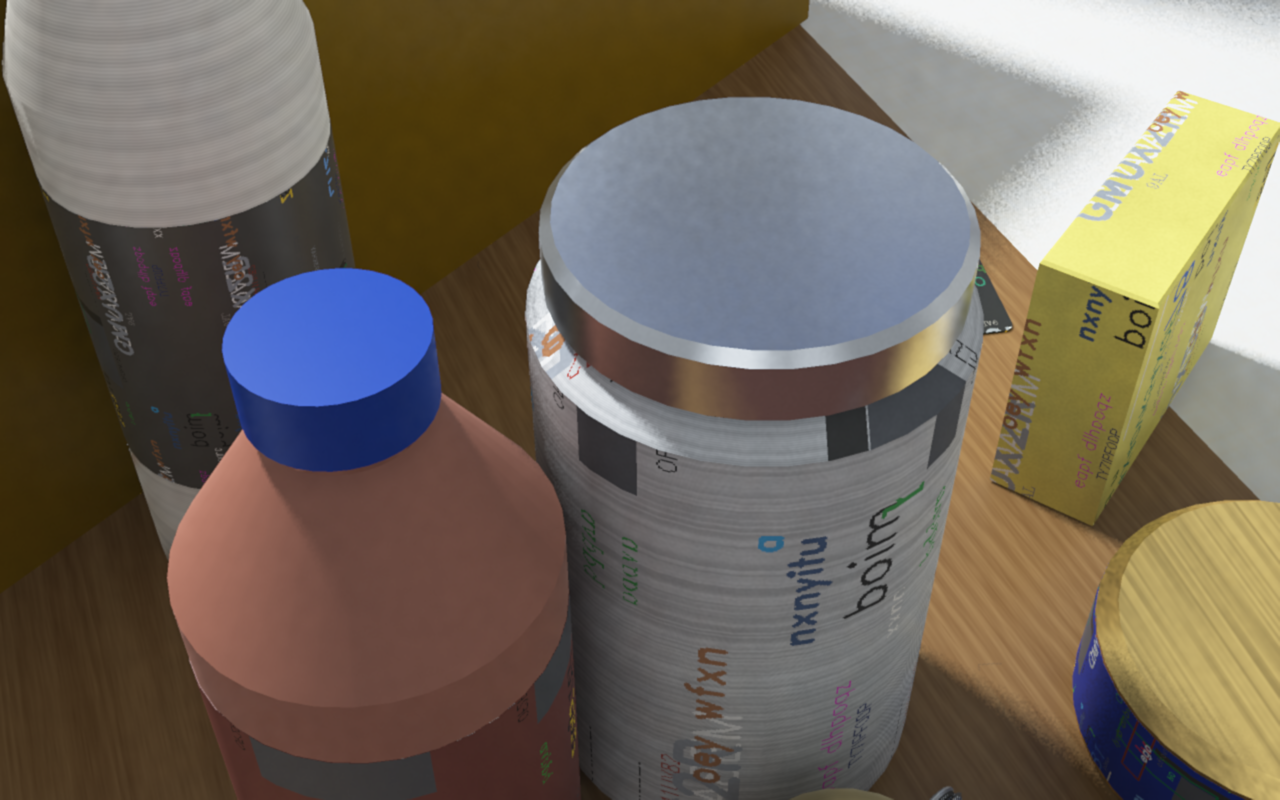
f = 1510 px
Q: Less than 20 centimeters between the lens and the point at x=166, y=419?
a. No b. Yes
A: a
Q: Who's farther from the camera here, the box at x=1130, y=303 or the bottle at x=373, y=568?
a. the bottle b. the box
A: b
Q: Estimate the distance from the camera to the point at x=469, y=489.
a. 45.7 centimeters b. 23.1 centimeters
A: b
Q: Which is at a greater distance from the camera, the point at x=1031, y=573 or the jar at x=750, y=437?
a. the jar at x=750, y=437 b. the point at x=1031, y=573
A: b
Q: How far into the scene is the point at x=139, y=186, counting from the camera?
a. 28.7 centimeters b. 46.8 centimeters c. 17.6 centimeters
A: a
Q: Does the camera see the point at x=977, y=113 at a greater distance than the point at x=915, y=378?
a. Yes b. No
A: a
